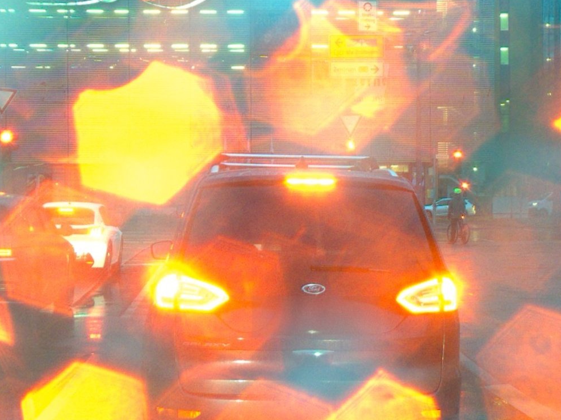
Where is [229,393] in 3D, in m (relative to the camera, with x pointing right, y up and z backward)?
(-0.25, -0.86, -4.53)

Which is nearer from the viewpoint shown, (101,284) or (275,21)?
(101,284)

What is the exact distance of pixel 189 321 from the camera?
4.74 meters

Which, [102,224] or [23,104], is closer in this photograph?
[102,224]

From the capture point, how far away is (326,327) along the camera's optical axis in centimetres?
465

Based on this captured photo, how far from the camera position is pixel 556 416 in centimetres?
687

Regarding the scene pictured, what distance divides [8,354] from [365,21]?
1940 cm

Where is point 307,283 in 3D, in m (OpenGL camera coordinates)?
(0.14, -0.36, -4.73)

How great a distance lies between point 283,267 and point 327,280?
24 centimetres

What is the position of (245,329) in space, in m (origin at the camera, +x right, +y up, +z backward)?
(-0.18, -0.58, -4.67)

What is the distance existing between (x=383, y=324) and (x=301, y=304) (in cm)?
43

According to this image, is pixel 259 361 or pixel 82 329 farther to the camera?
pixel 82 329

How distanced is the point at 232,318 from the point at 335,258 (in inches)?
23.9

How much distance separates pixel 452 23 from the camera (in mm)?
26664

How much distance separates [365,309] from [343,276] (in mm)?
207

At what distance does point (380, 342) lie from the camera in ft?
15.5

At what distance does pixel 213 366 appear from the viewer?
469 cm

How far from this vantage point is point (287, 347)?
15.3 feet

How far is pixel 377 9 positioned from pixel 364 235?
2318 centimetres

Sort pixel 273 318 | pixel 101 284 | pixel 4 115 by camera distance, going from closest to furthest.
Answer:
pixel 273 318
pixel 101 284
pixel 4 115

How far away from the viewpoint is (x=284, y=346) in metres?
4.64

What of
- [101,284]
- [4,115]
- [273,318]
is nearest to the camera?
[273,318]

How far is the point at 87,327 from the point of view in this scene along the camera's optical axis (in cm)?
1769
